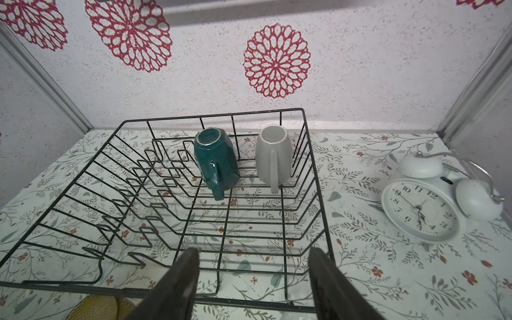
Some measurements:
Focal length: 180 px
Compute the distance along the gripper's forward axis from the finger tips to the grey mug located at column 274, row 156.
About 23.0 cm.
If I wanted my jaws lined up with the teal mug located at column 214, row 152, how far would I slide sideways?
7.6 cm to the left.
How far am I from the white alarm clock located at column 432, row 200, measured at the fingertips?
About 31.5 cm.
How far does the hand have to reach forward to get level with the teal mug located at column 214, row 152?
About 23.9 cm.
